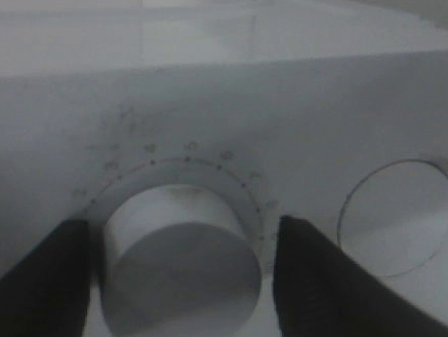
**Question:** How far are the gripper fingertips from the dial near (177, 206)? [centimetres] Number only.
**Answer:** 1.5

